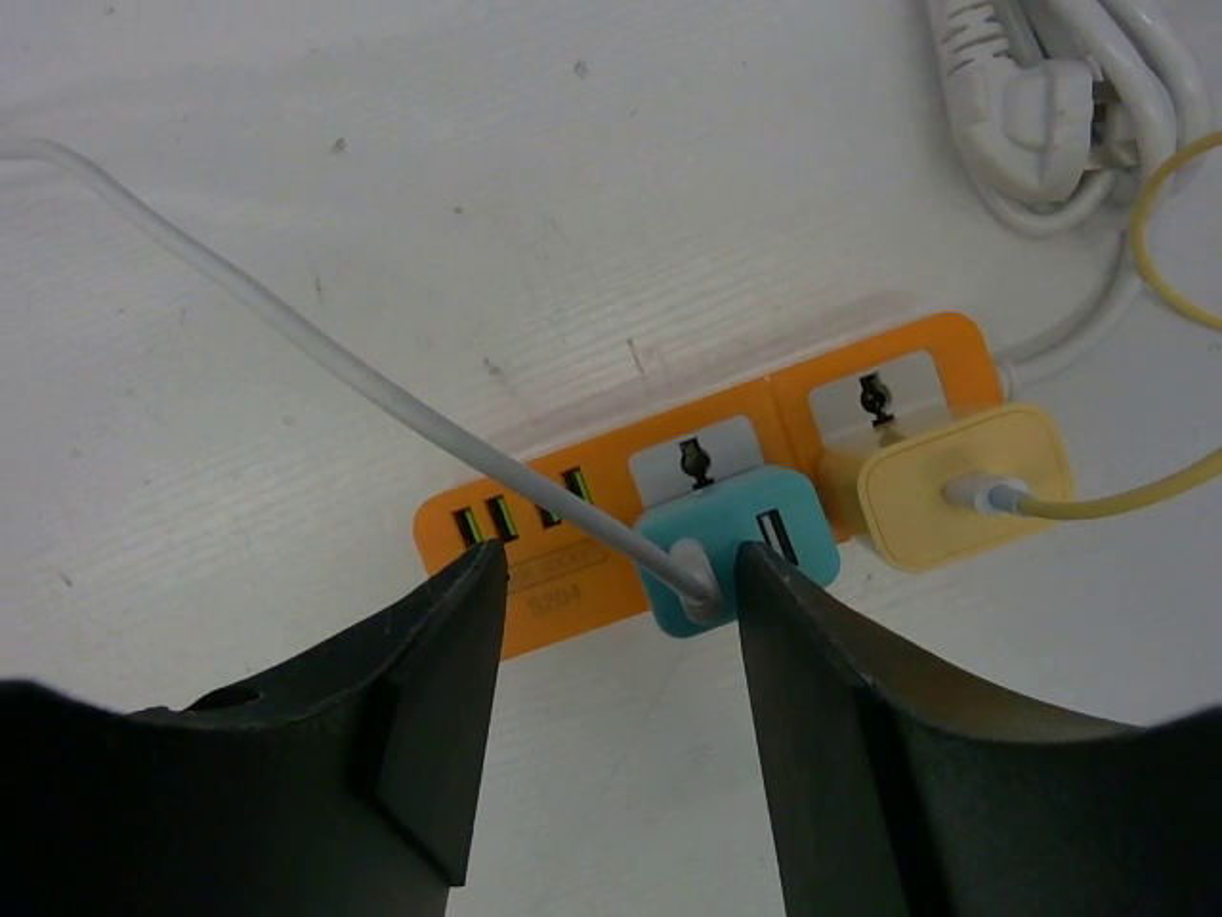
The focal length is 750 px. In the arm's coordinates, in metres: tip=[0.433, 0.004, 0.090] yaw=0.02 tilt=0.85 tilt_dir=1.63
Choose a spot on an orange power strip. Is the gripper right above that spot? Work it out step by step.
Orange power strip: pixel (573, 574)
Going straight down, the gripper lands at: (619, 560)
Error right in the image ≈ -0.015 m
Error up in the image ≈ -0.011 m
Image right, in the arm's axes = (cos(yaw), sin(yaw)) = (cos(0.02), sin(0.02)) = (1.000, 0.020)
Image up, in the arm's axes = (-sin(yaw), cos(yaw)) = (-0.020, 1.000)
Move = error right × image right + error up × image up = -0.015 × (1.000, 0.020) + (-0.011) × (-0.020, 1.000) = (-0.015, -0.011) m
Goal = tip + move = (0.433, 0.004) + (-0.015, -0.011) = (0.418, -0.007) m
Distance to move = √((-0.015)² + (-0.011)²) = 0.019 m
Lined up (within 0.02 m)? 0.019 < 0.02, so yes
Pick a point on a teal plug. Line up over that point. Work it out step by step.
Teal plug: pixel (728, 547)
Going straight down, the gripper lands at: (619, 560)
Error right in the image ≈ 0.021 m
Error up in the image ≈ 0.003 m
Image right, in the arm's axes = (cos(yaw), sin(yaw)) = (cos(0.02), sin(0.02)) = (1.000, 0.020)
Image up, in the arm's axes = (-sin(yaw), cos(yaw)) = (-0.020, 1.000)
Move = error right × image right + error up × image up = 0.021 × (1.000, 0.020) + 0.003 × (-0.020, 1.000) = (0.021, 0.003) m
Goal = tip + move = (0.433, 0.004) + (0.021, 0.003) = (0.454, 0.007) m
Distance to move = √(0.021² + 0.003²) = 0.021 m
Already lined up (within 0.02 m)? 0.021 ≥ 0.02, so no
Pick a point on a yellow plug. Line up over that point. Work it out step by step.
Yellow plug: pixel (965, 488)
Going straight down, the gripper lands at: (619, 560)
Error right in the image ≈ 0.067 m
Error up in the image ≈ 0.015 m
Image right, in the arm's axes = (cos(yaw), sin(yaw)) = (cos(0.02), sin(0.02)) = (1.000, 0.020)
Image up, in the arm's axes = (-sin(yaw), cos(yaw)) = (-0.020, 1.000)
Move = error right × image right + error up × image up = 0.067 × (1.000, 0.020) + 0.015 × (-0.020, 1.000) = (0.067, 0.016) m
Goal = tip + move = (0.433, 0.004) + (0.067, 0.016) = (0.500, 0.020) m
Distance to move = √(0.067² + 0.016²) = 0.069 m
Already lined up (within 0.02 m)? 0.069 ≥ 0.02, so no
